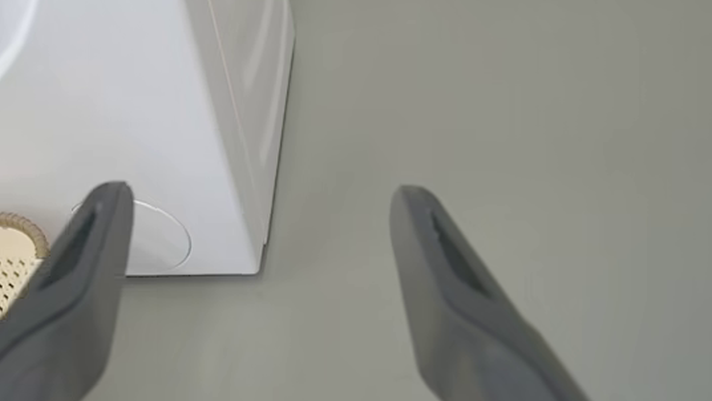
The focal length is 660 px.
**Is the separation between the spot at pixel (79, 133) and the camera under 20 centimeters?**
No

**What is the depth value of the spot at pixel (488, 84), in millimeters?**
793

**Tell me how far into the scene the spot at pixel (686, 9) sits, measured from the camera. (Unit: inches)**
33.8

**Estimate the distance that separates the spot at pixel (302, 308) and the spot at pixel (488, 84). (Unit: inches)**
14.4

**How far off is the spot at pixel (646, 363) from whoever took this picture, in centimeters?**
54.2

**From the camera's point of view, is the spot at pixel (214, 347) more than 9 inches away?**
Yes

